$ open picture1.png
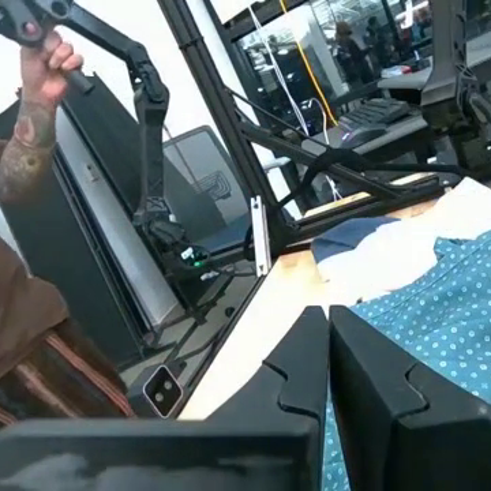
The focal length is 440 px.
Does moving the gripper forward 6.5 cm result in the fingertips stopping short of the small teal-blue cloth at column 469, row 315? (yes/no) Yes.
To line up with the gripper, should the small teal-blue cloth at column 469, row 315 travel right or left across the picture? left
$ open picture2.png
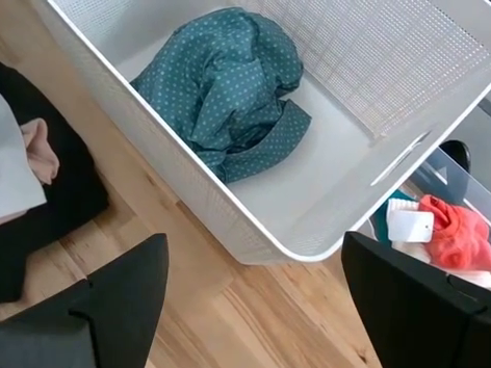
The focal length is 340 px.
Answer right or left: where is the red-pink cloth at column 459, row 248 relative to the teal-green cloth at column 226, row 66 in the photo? right
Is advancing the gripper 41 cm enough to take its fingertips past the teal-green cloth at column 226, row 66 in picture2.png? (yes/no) Yes.
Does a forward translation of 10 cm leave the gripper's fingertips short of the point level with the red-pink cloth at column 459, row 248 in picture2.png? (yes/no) Yes.
